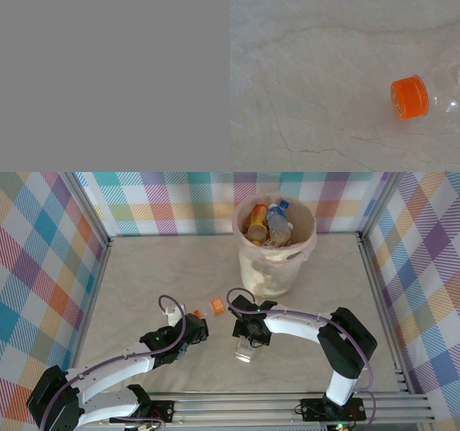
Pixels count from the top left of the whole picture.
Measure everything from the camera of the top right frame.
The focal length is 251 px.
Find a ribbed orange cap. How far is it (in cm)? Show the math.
Location: (409, 96)
Endpoints: (404, 78), (413, 117)
Apparent size = sqrt((413 - 404)^2 + (117 - 78)^2) = 40 px
Actual size ≈ 2.9 cm
Distance from the camera = focal length * actual size / apparent size = 251 * 2.9 / 40 = 18.2 cm
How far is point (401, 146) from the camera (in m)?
0.206
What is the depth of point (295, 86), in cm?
21.0
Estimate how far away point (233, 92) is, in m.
0.200
